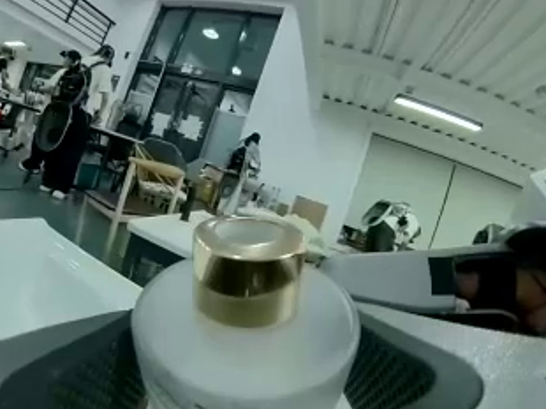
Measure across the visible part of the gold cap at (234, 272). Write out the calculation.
Real size ≈ 2.5 cm
Endpoints: (194, 272), (300, 272)
Size in the image = 300 - 194 = 106 px
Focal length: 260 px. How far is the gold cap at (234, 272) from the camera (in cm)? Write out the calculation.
Distance = focal length * real size / size in the image = 260 * 2.5 / 106 = 6.1 cm
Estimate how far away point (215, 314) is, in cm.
6.1
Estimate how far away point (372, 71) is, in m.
2.833
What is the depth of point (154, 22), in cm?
588.1
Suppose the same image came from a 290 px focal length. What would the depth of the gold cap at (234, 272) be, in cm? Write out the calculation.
Distance = focal length * real size / size in the image = 290 * 2.5 / 106 = 6.8 cm
